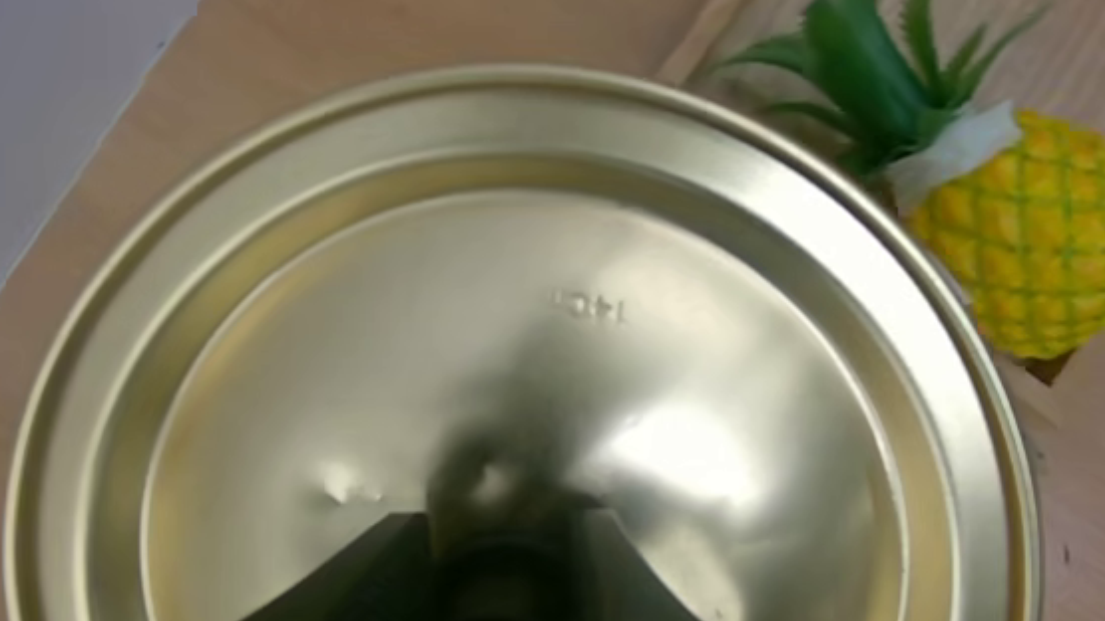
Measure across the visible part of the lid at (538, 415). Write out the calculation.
Real span ≈ 16.1 cm
Endpoints: (50, 358), (1028, 474)
Span in the image = √((1028 − 50)² + (474 − 358)²) = 985 px
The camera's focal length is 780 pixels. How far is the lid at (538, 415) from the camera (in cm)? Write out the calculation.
Distance = focal length × real span / span in the image = 780 × 16.1 / 985 = 12.7 cm
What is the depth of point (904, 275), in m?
0.125
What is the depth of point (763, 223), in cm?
12.8
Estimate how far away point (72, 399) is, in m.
0.128
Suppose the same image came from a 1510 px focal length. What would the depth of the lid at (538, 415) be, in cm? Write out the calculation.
Distance = focal length × real span / span in the image = 1510 × 16.1 / 985 = 24.7 cm
